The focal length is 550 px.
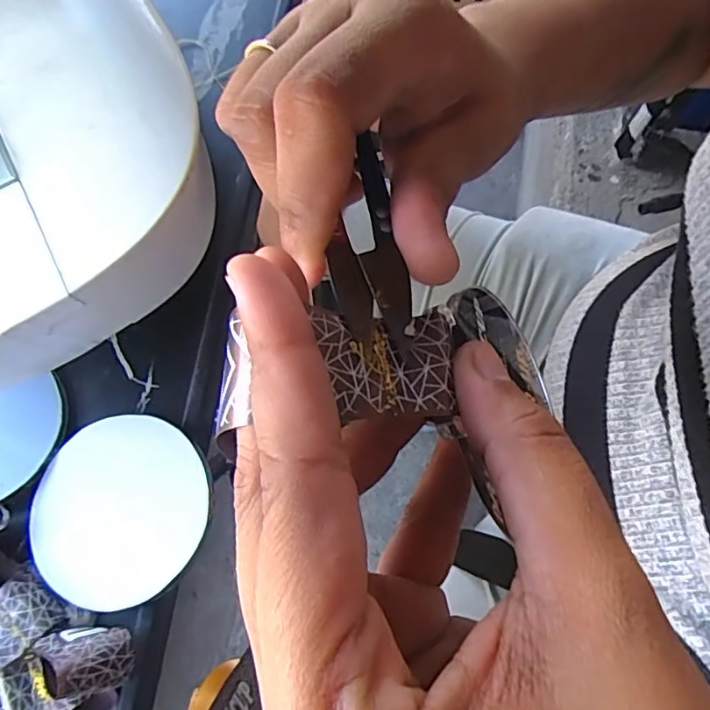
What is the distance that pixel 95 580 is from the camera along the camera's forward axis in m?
0.211

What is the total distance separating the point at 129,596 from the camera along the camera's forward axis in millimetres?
206

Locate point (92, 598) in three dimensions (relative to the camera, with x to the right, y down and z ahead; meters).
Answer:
(-0.100, 0.092, 0.208)

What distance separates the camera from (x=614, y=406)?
27.3 centimetres

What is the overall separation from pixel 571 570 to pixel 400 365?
0.052 m

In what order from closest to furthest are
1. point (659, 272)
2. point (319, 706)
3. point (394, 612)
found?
point (319, 706), point (394, 612), point (659, 272)

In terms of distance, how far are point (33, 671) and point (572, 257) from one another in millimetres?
430

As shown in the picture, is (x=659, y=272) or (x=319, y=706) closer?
(x=319, y=706)

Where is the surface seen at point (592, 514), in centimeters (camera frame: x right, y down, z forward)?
(4.3, 2.9, 9.9)

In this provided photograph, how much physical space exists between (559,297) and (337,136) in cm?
36.0

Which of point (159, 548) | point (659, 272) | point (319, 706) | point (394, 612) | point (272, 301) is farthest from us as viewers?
point (659, 272)

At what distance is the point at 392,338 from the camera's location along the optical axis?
12.4cm

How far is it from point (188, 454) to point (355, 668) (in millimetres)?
156

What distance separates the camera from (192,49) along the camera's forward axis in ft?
0.967

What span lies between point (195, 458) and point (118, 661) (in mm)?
74

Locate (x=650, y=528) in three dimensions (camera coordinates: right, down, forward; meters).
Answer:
(0.132, 0.078, 0.244)

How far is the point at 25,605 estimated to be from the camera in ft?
0.668

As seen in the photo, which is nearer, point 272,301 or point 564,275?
point 272,301

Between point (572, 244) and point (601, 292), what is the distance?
0.151m

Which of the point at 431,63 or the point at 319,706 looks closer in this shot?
the point at 319,706

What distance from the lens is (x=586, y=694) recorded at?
0.286 feet

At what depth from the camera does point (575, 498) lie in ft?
0.327

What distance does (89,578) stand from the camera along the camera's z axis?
211mm
